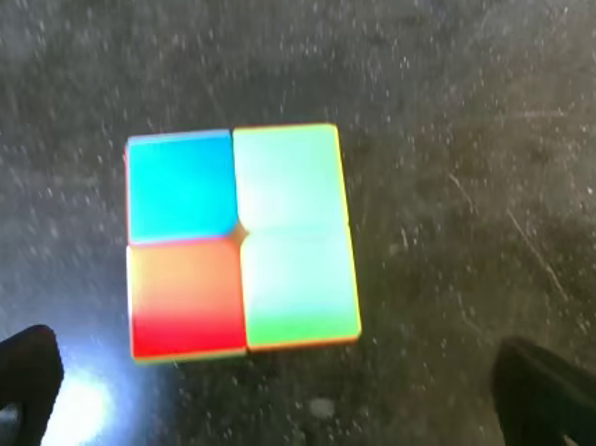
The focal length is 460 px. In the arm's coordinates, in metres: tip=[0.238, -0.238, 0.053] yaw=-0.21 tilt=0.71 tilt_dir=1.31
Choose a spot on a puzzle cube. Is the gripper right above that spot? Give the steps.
Puzzle cube: pixel (241, 241)
Where the gripper would land: (278, 339)
Error right in the image ~ -0.010 m
Error up in the image ~ 0.021 m
Image right, in the arm's axes = (cos(yaw), sin(yaw)) = (cos(-0.21), sin(-0.21)) = (0.978, -0.208)
Image up, in the arm's axes = (-sin(yaw), cos(yaw)) = (0.208, 0.978)
Move = error right * image right + error up * image up = -0.010 * (0.978, -0.208) + 0.021 * (0.208, 0.978) = (-0.005, 0.023) m
Target = tip + move = (0.238, -0.238) + (-0.005, 0.023) = (0.233, -0.215) m
Distance to move = sqrt((-0.005)**2 + 0.023**2) = 0.024 m
Lined up (within 0.02 m)? 0.024 >= 0.02, so no
